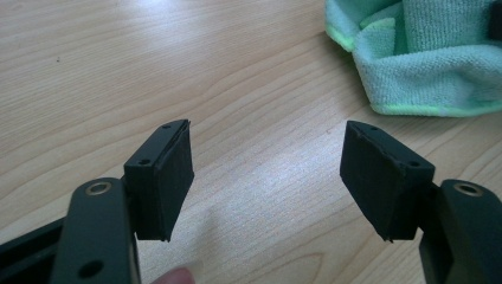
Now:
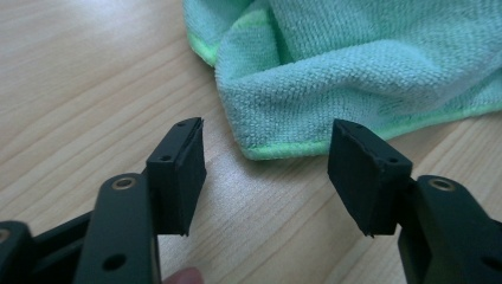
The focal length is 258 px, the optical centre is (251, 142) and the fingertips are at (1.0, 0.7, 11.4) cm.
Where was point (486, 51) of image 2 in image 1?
out of view
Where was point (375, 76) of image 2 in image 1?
[484, 64]
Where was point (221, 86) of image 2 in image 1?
[366, 62]
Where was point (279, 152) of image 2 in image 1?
[405, 110]
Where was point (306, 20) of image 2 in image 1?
[432, 26]
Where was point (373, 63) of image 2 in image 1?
[484, 55]
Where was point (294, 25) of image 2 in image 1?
[421, 28]
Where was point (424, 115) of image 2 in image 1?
out of view
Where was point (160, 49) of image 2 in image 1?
[298, 43]
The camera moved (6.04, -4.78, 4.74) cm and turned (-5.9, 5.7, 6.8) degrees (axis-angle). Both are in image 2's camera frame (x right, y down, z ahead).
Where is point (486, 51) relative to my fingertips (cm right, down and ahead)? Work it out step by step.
In image 1: out of view, so can't triangulate
Estimated depth ~ 10.4 cm
Right of the camera = (x - centre x) * depth / focal length = (486 - 251) * 10.4 / 258 = 9.5 cm
Down from the camera = (y - centre y) * depth / focal length = (51 - 142) * 10.4 / 258 = -3.7 cm
Offset = (right, down, depth) - fingertips = (9.5, -3.7, 10.4) - (1.0, 0.7, 11.4) = (8.5, -4.4, -1.0) cm
Between the fingers? no
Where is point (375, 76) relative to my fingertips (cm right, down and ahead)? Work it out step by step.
In image 1: (484, 64)
Lens distortion: small
With the camera's turn undone = (484, 64) rotated by (5.9, -5.7, -6.8) degrees = (438, 17)
Parallax in x = 438 - 375 = 63 px
Pixels from centre = 438 - 251 = 187 px
Depth = (focal length * move right - pixels from centre * move ahead) / parallax = (258 * 6.04 - 187 * 4.74) / 63 = (1558.32 - 886.38) / 63 = 671.94 / 63 = 10.7 cm
Right of the camera = (x - centre x) * depth / focal length = (375 - 251) * 10.7 / 258 = 5.1 cm
Down from the camera = (y - centre y) * depth / focal length = (76 - 142) * 10.7 / 258 = -2.7 cm
Offset = (right, down, depth) - fingertips = (5.1, -2.7, 10.7) - (1.0, 0.7, 11.4) = (4.1, -3.4, -0.7) cm
Between the fingers? no
